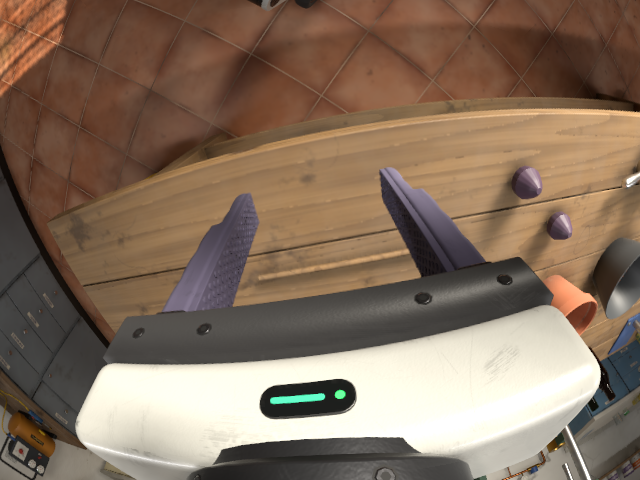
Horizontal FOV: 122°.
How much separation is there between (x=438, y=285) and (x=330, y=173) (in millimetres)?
320

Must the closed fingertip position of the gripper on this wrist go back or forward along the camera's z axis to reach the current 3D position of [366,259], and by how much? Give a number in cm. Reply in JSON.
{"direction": "forward", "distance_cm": 22.9}

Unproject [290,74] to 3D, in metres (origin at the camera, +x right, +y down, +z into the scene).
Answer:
(-0.116, -0.652, 1.062)

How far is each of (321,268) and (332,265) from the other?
1.7 centimetres

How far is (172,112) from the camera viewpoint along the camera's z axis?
111.0 cm

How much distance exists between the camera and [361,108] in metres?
1.139

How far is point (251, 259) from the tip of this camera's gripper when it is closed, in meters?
0.265

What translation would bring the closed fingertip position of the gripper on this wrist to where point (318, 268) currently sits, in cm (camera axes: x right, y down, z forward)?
(0.0, 7.2, 23.5)

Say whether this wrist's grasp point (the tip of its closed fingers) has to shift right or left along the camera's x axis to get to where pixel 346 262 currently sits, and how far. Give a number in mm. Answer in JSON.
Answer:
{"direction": "right", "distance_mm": 41}

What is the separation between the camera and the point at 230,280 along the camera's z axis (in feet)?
0.464

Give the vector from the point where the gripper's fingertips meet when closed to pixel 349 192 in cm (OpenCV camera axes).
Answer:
(4.1, -3.2, 18.7)

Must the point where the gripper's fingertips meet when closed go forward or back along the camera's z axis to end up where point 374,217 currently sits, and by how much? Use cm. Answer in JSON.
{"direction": "forward", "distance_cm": 20.6}

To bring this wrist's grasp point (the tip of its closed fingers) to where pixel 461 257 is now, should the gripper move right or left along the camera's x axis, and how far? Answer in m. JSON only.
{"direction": "right", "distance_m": 0.052}

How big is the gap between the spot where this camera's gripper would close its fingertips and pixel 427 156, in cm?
23.0

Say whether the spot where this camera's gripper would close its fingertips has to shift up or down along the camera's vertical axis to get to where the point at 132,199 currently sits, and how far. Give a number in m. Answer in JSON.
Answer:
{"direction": "up", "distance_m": 0.030}

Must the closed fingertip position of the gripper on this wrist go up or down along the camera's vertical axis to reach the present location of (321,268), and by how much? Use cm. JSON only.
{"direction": "down", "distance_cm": 7.2}

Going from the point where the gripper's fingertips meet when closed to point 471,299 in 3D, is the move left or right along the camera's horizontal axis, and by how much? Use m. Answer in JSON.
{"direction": "right", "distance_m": 0.039}

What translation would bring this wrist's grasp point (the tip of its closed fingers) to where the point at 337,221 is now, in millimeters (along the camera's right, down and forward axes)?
(26, 5, 208)

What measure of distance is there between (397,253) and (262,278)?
0.205 meters

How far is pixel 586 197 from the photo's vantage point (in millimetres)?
395
